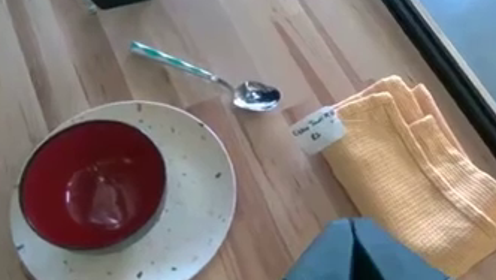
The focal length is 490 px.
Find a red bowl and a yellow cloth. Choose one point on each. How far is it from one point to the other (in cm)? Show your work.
Red bowl: pixel (93, 175), depth: about 43.4 cm
Yellow cloth: pixel (411, 178), depth: about 47.2 cm
Difference in the image plane: about 29.2 cm
Depth difference = 47.2 - 43.4 = 3.8 cm
Straight-line distance = sqrt(difference in the image plane^2 + depth difference^2) = sqrt(29.2^2 + 3.8^2) = 29.4 cm
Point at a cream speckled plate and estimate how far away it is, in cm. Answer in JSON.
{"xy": [126, 276], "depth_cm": 42.7}
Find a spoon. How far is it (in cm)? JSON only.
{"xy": [256, 95], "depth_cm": 52.3}
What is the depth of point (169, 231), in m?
0.450
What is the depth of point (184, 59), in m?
0.541
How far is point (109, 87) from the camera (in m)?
0.515
